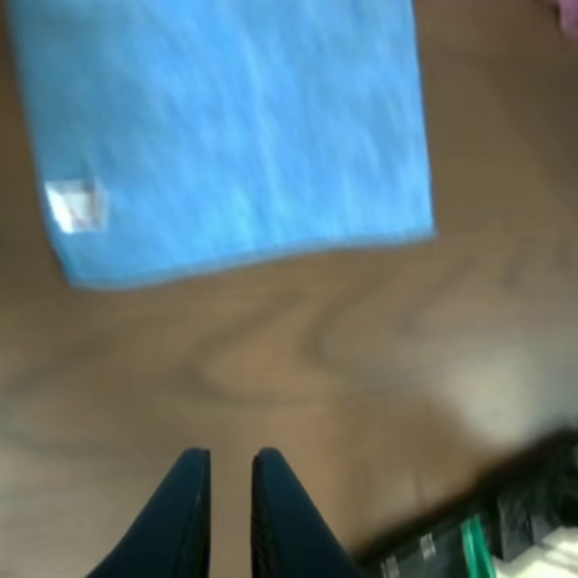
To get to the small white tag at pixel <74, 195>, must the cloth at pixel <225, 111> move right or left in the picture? left
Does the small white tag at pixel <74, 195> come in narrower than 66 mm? yes
